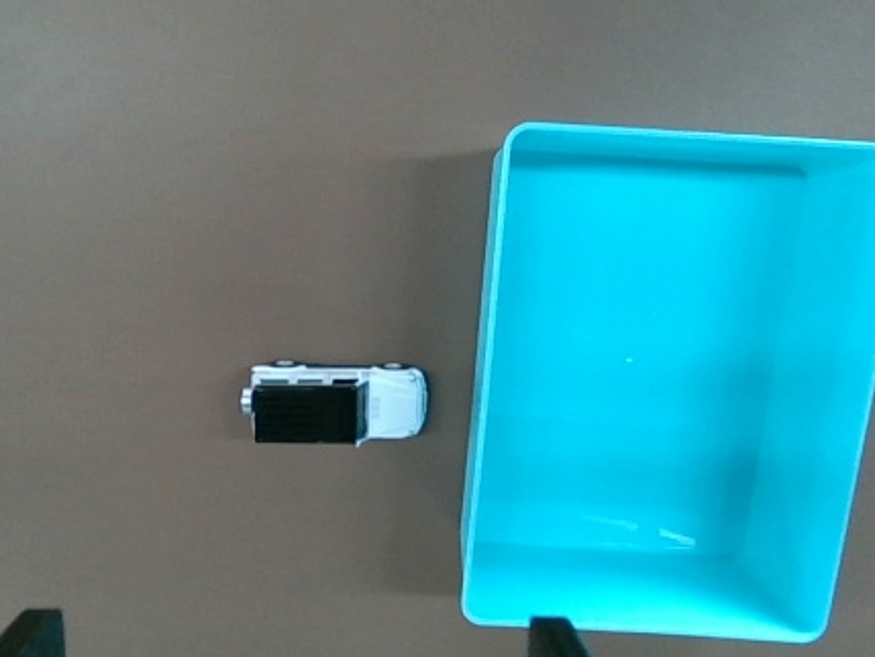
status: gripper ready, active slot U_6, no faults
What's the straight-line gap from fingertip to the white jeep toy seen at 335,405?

38 centimetres

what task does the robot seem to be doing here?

It looks set up to pick up the toy vehicle and put it in the blue bin.

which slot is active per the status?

The active slot is U_6.

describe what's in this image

A white toy jeep with a black roof sits on a grey-brown surface to the left of an empty bright blue bin, with dark gripper tips at the bottom edge.

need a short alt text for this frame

Toy car beside an empty blue tub, seen from above by a gripper camera.

